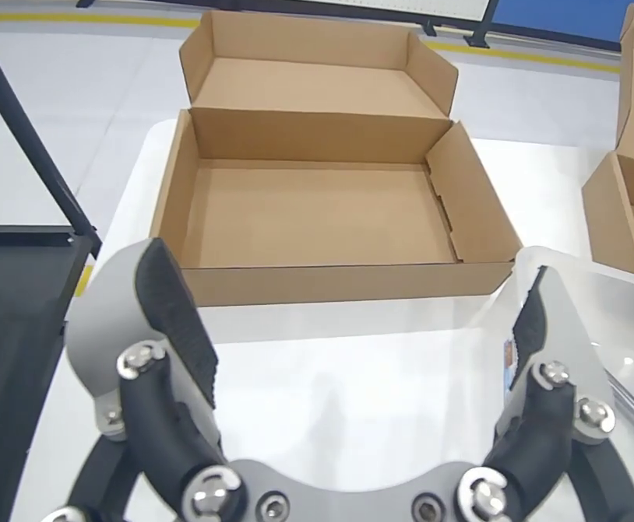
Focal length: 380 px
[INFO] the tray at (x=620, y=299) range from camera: 33.3 cm.
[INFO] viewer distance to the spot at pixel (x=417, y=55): 55.1 cm.
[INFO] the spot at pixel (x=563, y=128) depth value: 169.6 cm.
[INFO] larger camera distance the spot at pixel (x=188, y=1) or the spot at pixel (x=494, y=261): The spot at pixel (x=188, y=1).
